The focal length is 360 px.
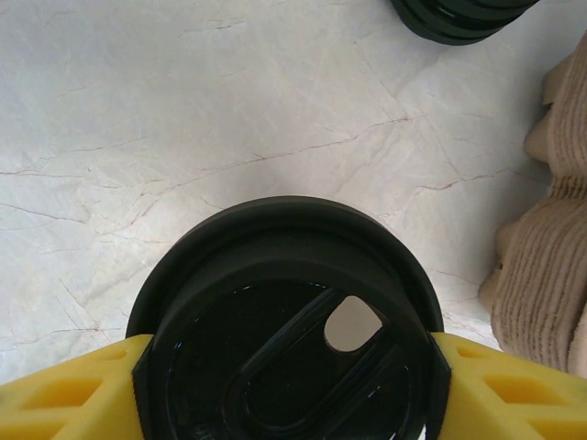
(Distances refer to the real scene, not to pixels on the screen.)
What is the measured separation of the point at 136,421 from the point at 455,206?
0.23 meters

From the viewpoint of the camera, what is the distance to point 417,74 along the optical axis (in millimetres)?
231

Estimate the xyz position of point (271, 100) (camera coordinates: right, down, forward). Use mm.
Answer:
(-11, -74, 220)

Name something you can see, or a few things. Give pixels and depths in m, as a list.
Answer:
- black lid [284,302]: 0.086 m

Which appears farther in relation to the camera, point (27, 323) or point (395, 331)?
point (27, 323)

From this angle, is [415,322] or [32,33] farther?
[32,33]

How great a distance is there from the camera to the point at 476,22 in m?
0.19

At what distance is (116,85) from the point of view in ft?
0.68

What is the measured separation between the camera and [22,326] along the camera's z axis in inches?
8.47

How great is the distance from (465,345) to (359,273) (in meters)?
0.03

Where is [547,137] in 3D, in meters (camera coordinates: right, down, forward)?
(0.157, -0.051, 0.216)

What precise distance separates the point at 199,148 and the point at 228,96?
3.6 cm

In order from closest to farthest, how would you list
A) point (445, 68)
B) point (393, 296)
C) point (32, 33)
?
1. point (393, 296)
2. point (32, 33)
3. point (445, 68)

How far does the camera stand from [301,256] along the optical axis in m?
0.08

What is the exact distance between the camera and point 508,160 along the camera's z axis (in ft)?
0.81

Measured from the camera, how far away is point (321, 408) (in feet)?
0.31

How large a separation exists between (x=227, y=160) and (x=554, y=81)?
0.21 meters

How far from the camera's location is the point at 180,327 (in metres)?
0.08
